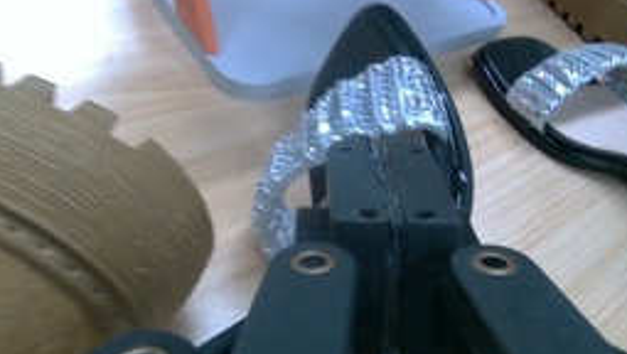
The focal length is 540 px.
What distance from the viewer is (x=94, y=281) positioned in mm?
138

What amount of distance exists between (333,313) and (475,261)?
24 mm

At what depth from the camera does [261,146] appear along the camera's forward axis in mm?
276

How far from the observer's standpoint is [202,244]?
16.7cm

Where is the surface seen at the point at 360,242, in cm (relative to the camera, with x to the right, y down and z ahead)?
(0.8, 1.0, 8.5)

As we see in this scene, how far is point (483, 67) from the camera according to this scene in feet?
1.127

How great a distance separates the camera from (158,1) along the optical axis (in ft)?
1.068

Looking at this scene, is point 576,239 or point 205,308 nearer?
point 205,308

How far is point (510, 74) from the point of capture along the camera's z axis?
1.099ft

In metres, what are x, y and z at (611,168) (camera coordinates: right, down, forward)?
(0.178, -0.005, 0.309)

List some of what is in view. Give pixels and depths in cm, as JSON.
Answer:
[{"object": "silver strap", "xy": [397, 79], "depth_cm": 17.9}]

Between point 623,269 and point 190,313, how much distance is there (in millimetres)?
224

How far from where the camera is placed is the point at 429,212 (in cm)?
8.7

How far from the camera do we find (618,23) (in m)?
0.402

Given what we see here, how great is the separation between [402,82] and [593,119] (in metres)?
0.212

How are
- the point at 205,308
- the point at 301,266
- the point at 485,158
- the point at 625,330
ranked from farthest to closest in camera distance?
the point at 485,158
the point at 625,330
the point at 205,308
the point at 301,266

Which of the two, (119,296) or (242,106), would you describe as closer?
(119,296)

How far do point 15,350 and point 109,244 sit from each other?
0.032 metres
